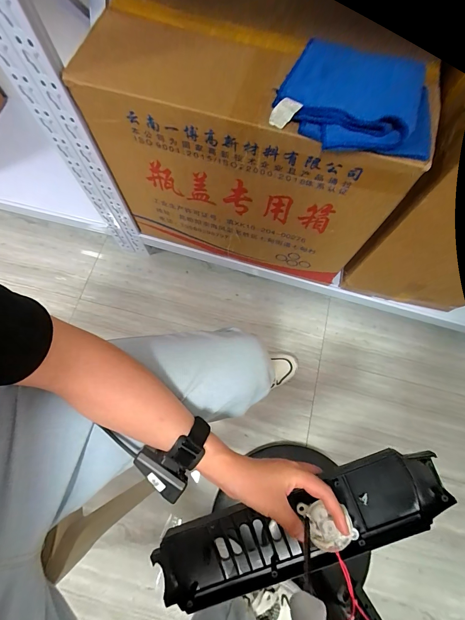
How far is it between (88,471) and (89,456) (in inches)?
0.75

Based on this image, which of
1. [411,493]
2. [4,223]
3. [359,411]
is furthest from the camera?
[4,223]

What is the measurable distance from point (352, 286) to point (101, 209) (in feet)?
2.459

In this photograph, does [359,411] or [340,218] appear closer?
[340,218]

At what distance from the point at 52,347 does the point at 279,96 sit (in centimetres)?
46.3

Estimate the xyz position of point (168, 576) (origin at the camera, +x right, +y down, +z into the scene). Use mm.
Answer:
(-79, 331, 368)

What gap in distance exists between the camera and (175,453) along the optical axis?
13.37 inches

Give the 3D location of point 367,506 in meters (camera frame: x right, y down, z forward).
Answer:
(0.170, 0.248, 0.374)

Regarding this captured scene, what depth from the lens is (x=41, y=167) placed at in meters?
0.907

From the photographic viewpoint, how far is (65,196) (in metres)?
0.910

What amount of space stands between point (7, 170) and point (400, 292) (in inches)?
49.50

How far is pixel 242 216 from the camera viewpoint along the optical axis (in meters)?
0.666

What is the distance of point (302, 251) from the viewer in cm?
73.6

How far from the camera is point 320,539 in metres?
0.345

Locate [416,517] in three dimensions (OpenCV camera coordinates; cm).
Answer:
(22.7, 25.6, 36.6)

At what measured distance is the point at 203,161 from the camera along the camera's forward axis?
21.56 inches

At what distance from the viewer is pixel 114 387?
0.325m

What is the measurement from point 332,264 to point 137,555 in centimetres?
92.5

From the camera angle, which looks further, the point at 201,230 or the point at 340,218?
the point at 201,230

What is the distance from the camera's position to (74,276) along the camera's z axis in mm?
1039

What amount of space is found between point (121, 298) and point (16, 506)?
29.32 inches

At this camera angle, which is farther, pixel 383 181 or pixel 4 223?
pixel 4 223

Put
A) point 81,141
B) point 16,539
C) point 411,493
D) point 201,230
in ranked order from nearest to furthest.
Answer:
1. point 16,539
2. point 411,493
3. point 81,141
4. point 201,230
